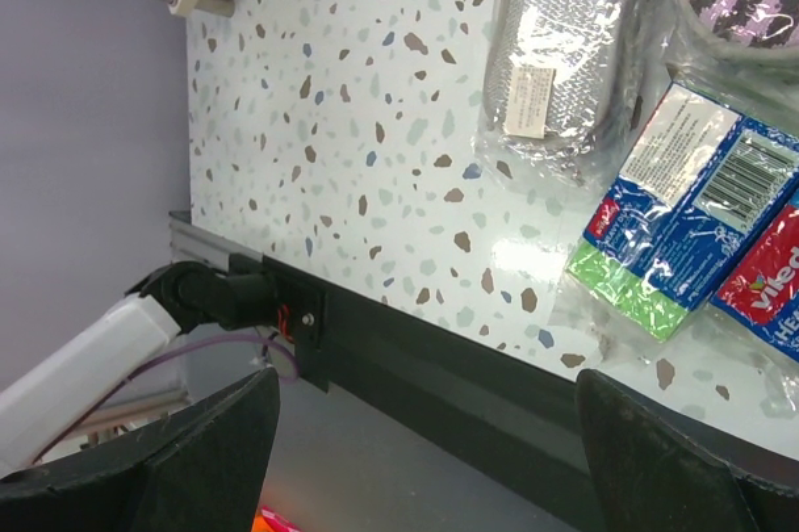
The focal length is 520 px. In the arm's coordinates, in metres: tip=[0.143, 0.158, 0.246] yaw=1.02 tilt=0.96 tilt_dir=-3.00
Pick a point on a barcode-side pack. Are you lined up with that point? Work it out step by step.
Barcode-side pack: pixel (707, 175)
Going straight down, the gripper lands at: (650, 304)
Gap right in the picture ≈ 0.024 m
Gap up in the picture ≈ 0.066 m
Picture right, in the arm's axes = (cos(yaw), sin(yaw)) = (cos(1.02), sin(1.02)) = (0.523, 0.852)
Picture up, in the arm's axes = (-sin(yaw), cos(yaw)) = (-0.852, 0.523)
Move = gap right × picture right + gap up × picture up = 0.024 × (0.523, 0.852) + 0.066 × (-0.852, 0.523) = (-0.044, 0.055) m
Target = tip + move = (0.143, 0.158) + (-0.044, 0.055) = (0.099, 0.213) m
Length of the move = √((-0.044)² + 0.055²) = 0.070 m
Lined up (within 0.02 m)? 0.070 ≥ 0.02, so no
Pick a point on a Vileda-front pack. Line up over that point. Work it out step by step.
Vileda-front pack: pixel (781, 293)
Going straight down, the gripper lands at: (650, 304)
Gap right in the picture ≈ 0.060 m
Gap up in the picture ≈ 0.012 m
Picture right, in the arm's axes = (cos(yaw), sin(yaw)) = (cos(1.02), sin(1.02)) = (0.523, 0.852)
Picture up, in the arm's axes = (-sin(yaw), cos(yaw)) = (-0.852, 0.523)
Move = gap right × picture right + gap up × picture up = 0.060 × (0.523, 0.852) + 0.012 × (-0.852, 0.523) = (0.021, 0.057) m
Target = tip + move = (0.143, 0.158) + (0.021, 0.057) = (0.164, 0.215) m
Length of the move = √(0.021² + 0.057²) = 0.061 m
Lined up already (within 0.02 m)? 0.061 ≥ 0.02, so no
